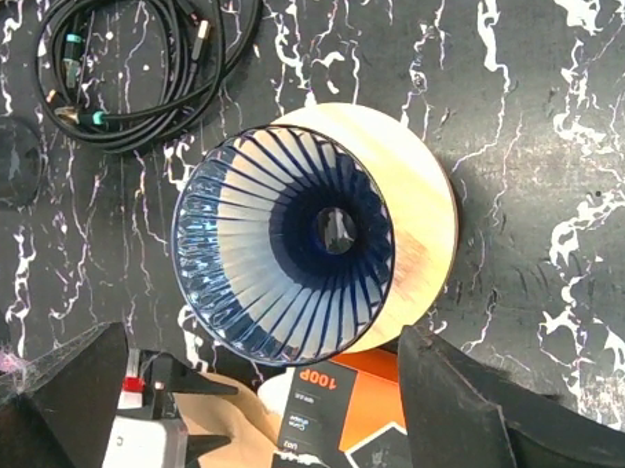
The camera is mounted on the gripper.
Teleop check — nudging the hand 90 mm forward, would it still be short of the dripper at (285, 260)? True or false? true
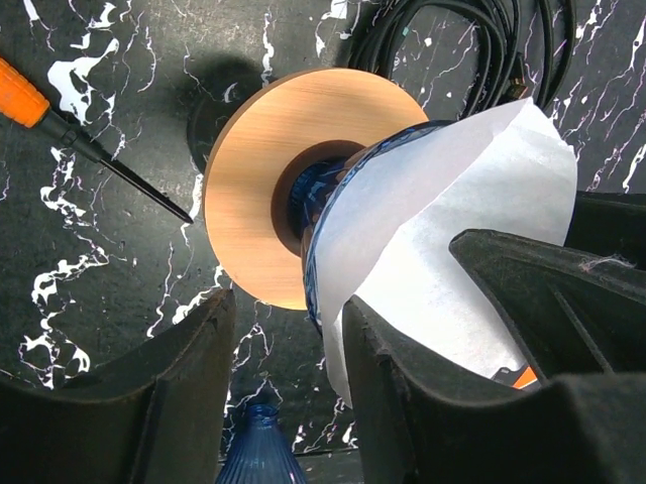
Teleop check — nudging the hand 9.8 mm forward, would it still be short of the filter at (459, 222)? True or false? true
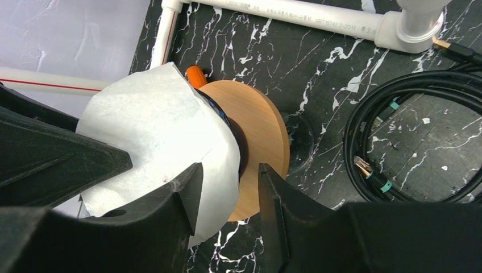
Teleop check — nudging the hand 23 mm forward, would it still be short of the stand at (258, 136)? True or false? true
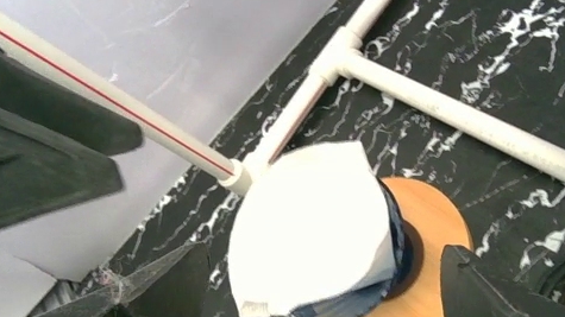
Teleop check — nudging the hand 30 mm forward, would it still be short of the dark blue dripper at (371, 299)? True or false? true
